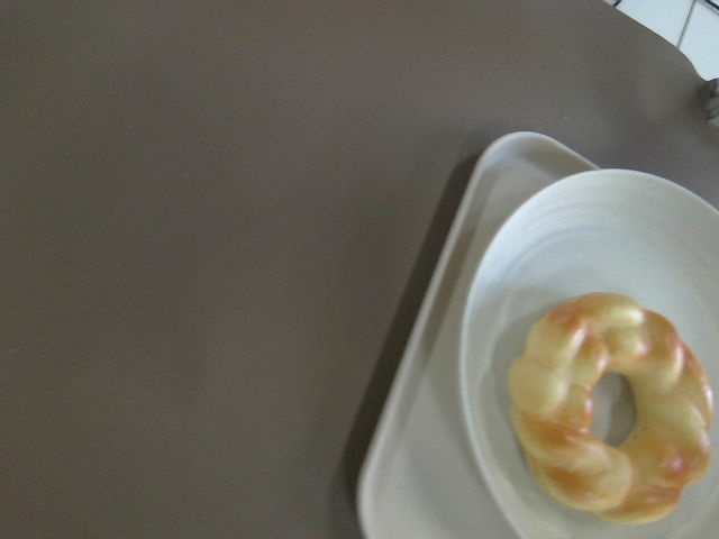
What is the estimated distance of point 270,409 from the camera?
0.815 feet

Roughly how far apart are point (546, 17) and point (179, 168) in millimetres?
224

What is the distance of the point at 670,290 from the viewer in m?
0.292

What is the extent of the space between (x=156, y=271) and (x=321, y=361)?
0.295ft

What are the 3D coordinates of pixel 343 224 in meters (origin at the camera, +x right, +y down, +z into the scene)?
(-0.009, -0.025, 0.266)

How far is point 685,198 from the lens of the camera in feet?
0.984

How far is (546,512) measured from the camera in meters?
0.262

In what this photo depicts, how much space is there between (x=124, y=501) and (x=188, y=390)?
5.5 centimetres

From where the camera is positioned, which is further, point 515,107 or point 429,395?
point 515,107

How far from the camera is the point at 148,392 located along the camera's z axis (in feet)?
0.790

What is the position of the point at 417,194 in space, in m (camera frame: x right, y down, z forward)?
(0.030, -0.041, 0.275)

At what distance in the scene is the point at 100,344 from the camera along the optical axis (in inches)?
9.46

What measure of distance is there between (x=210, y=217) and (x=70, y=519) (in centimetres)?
14.9

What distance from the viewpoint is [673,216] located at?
0.297 m

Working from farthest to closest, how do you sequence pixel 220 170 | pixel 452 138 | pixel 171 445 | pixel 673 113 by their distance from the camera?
1. pixel 673 113
2. pixel 452 138
3. pixel 220 170
4. pixel 171 445

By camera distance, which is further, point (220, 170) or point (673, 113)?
point (673, 113)

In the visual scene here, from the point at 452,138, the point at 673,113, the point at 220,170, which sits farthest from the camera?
the point at 673,113

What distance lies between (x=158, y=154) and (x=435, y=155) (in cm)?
14.1

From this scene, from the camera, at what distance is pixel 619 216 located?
0.291 meters

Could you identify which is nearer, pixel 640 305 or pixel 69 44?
pixel 69 44

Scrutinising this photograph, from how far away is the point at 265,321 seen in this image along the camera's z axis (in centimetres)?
25.3

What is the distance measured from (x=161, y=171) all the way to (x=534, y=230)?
0.194m

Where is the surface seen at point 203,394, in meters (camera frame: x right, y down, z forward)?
(-0.073, 0.057, 0.245)
